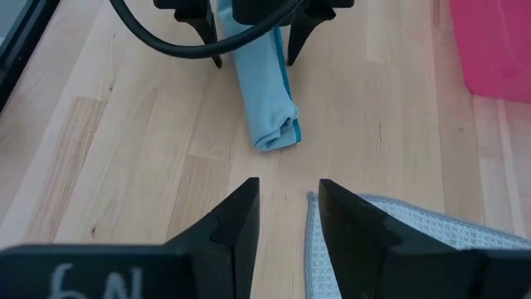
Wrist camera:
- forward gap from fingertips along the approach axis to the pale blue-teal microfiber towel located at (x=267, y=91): 18.2 cm
